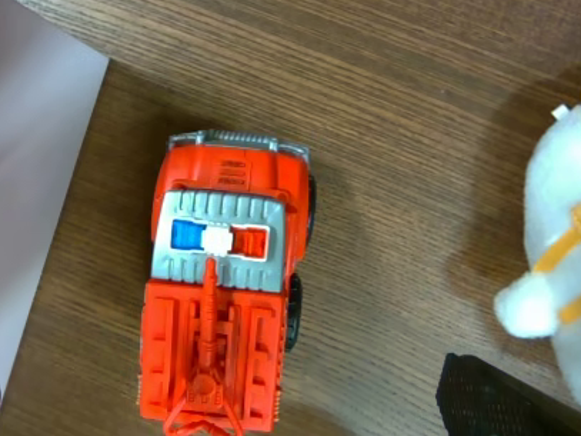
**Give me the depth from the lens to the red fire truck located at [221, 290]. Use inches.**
about 6 inches

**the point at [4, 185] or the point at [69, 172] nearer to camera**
the point at [4, 185]

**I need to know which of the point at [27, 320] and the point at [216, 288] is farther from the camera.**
the point at [27, 320]

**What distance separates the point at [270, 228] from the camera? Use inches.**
about 6 inches

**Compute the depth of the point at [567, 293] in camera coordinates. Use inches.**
about 7 inches

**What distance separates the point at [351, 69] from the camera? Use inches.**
about 8 inches

